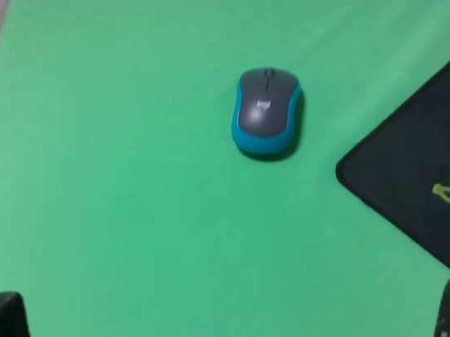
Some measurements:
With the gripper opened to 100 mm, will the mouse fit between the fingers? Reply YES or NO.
YES.
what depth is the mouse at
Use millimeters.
437
